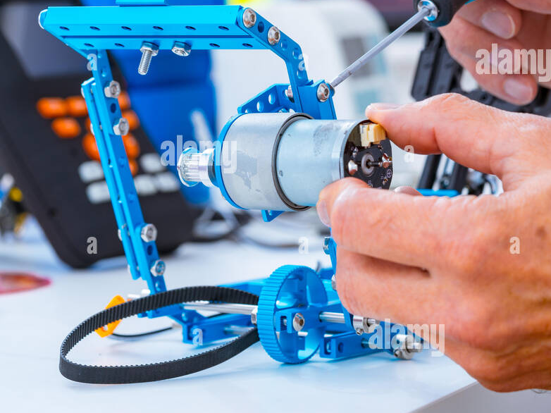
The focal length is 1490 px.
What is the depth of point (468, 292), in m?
0.50
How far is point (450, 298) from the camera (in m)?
0.51
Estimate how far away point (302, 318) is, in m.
0.58
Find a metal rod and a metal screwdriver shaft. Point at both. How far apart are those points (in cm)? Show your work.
Metal rod: pixel (253, 308), depth ≈ 60.7 cm
Metal screwdriver shaft: pixel (381, 46), depth ≈ 61.5 cm
Offset across the image ≈ 12.0 cm
Depth offset = 61.5 − 60.7 = 0.8 cm
Total distance = √(offset across the image² + depth offset²) = √(12.0² + 0.8²) = 12.0 cm
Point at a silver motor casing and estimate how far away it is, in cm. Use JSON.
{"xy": [281, 158], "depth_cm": 52.8}
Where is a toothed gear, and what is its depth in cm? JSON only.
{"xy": [296, 301], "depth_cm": 58.7}
